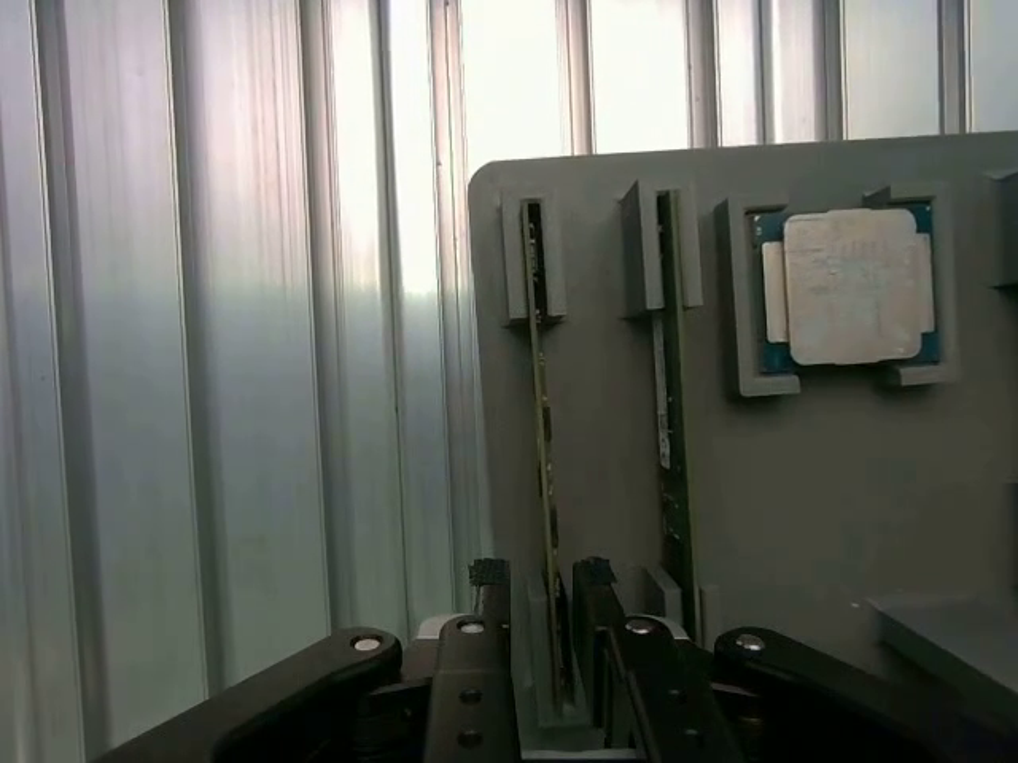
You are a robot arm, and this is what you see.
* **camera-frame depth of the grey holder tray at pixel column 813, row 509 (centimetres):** 18.9
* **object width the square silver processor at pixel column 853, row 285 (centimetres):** 4.3
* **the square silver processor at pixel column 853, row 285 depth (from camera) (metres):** 0.176
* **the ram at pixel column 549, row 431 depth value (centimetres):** 18.0
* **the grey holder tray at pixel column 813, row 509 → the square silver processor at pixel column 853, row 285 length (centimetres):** 6.8
